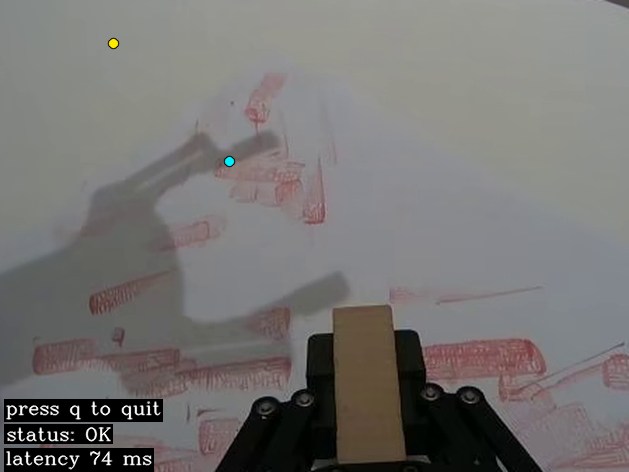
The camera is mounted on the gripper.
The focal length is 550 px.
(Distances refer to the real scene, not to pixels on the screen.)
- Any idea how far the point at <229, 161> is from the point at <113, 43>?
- The direct distance between the point at <229, 161> and the point at <113, 43> works out to 11.8 cm.
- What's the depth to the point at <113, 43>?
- Seen from the camera, the point at <113, 43> lies at a depth of 31.2 cm.
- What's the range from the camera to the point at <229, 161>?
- Measured from the camera, the point at <229, 161> is 25.6 cm away.
